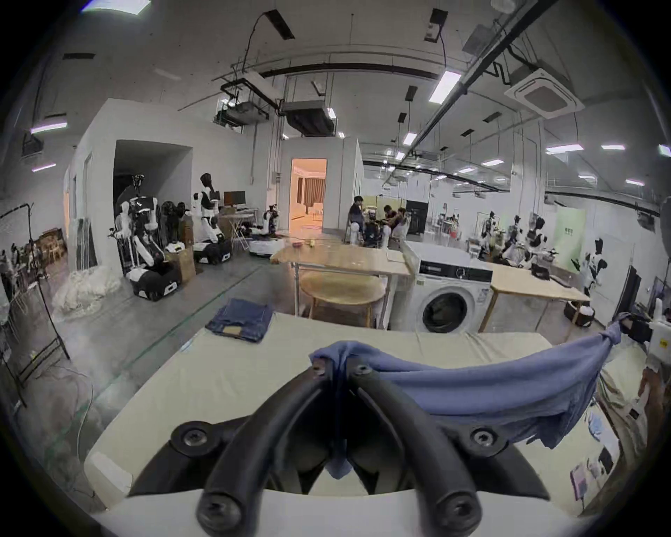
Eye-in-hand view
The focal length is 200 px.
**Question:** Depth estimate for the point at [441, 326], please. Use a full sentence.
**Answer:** Measured from the camera, the point at [441, 326] is 1.33 m away.

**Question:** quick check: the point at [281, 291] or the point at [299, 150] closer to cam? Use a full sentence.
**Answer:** Of the point at [281, 291] and the point at [299, 150], the shallower in depth is the point at [281, 291].

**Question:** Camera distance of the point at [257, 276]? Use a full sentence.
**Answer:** In camera coordinates, the point at [257, 276] has a depth of 2.81 m.

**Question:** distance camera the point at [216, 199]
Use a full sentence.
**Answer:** The range from the camera to the point at [216, 199] is 2.92 m.

